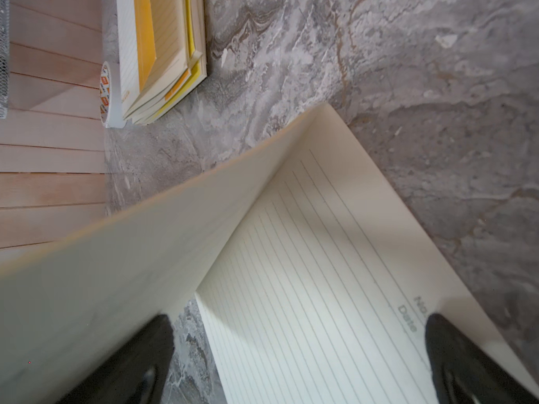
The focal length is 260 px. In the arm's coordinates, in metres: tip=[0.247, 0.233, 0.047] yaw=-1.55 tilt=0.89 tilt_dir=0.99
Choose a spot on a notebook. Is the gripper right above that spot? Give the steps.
Notebook: pixel (317, 276)
Going straight down, the gripper lands at: (358, 300)
Gap right in the image ≈ -0.024 m
Gap up in the image ≈ 0.004 m
Image right, in the arm's axes = (cos(yaw), sin(yaw)) = (cos(-1.55), sin(-1.55)) = (0.021, -1.000)
Image up, in the arm's axes = (-sin(yaw), cos(yaw)) = (1.000, 0.021)
Move = gap right × image right + gap up × image up = -0.024 × (0.021, -1.000) + 0.004 × (1.000, 0.021) = (0.003, 0.024) m
Goal = tip + move = (0.247, 0.233) + (0.003, 0.024) = (0.250, 0.257) m
Distance to move = √(0.003² + 0.024²) = 0.024 m
Lined up (within 0.02 m)? 0.024 ≥ 0.02, so no
